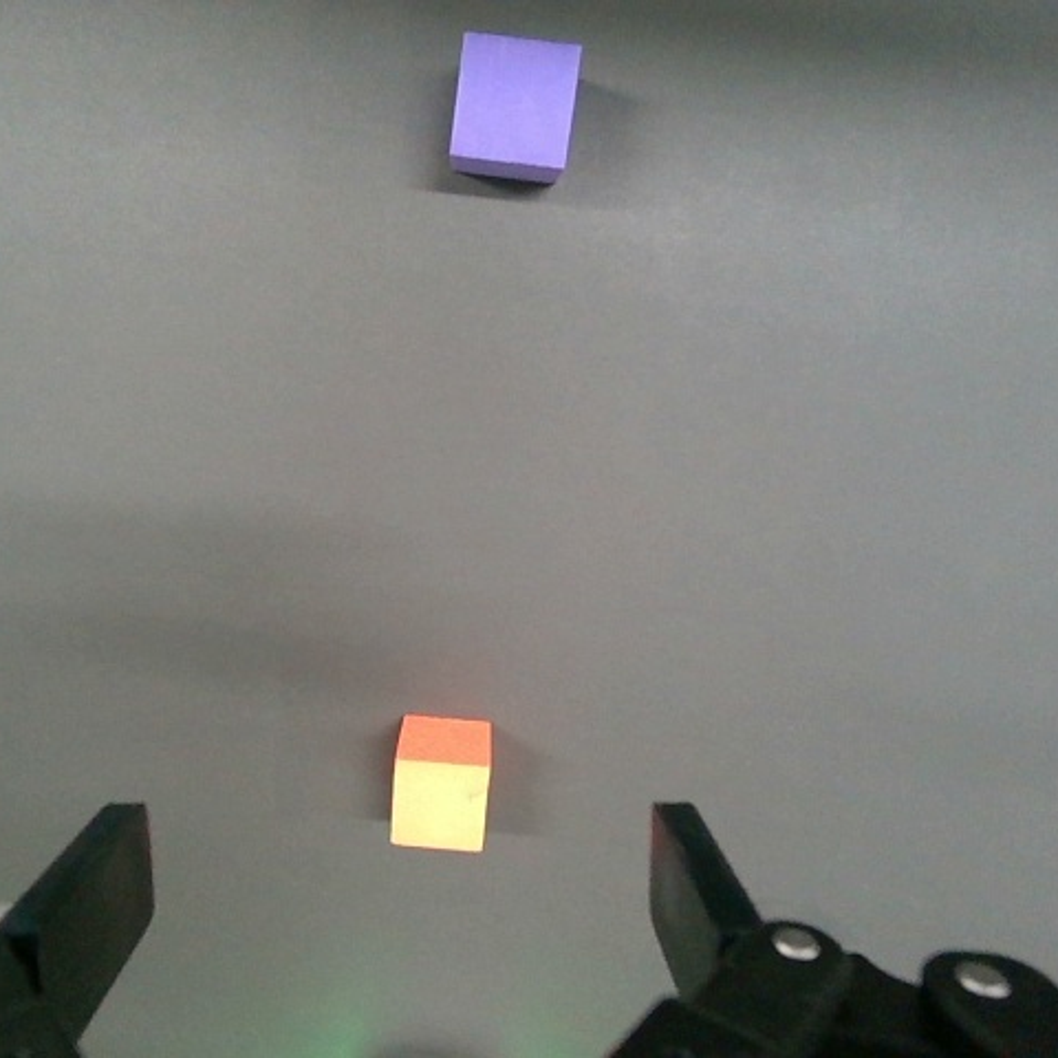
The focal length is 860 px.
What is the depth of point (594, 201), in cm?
50.4
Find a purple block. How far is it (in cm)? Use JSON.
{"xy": [514, 104], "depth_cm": 44.1}
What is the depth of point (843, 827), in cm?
59.8
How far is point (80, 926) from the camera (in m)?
0.12
